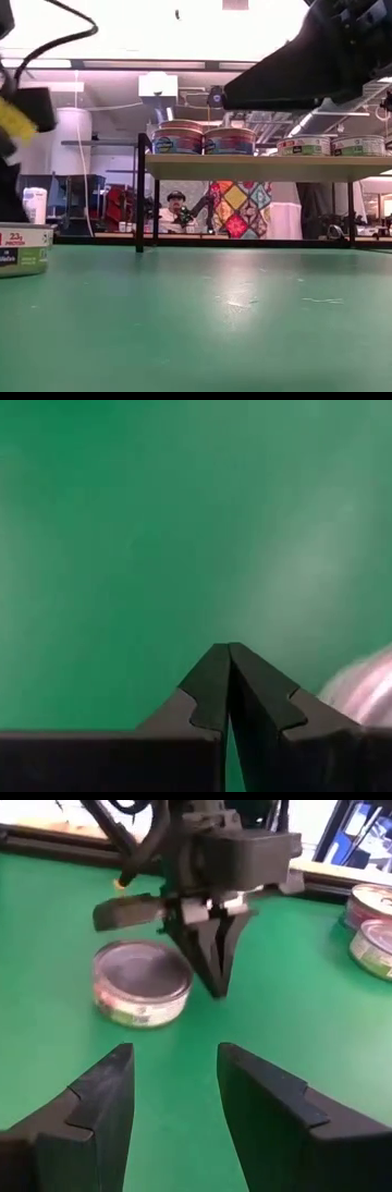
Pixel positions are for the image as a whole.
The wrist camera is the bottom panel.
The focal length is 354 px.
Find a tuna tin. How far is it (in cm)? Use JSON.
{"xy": [142, 981], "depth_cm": 28.8}
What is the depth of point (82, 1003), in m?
0.312
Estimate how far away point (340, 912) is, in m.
0.530
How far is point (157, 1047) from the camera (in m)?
0.287
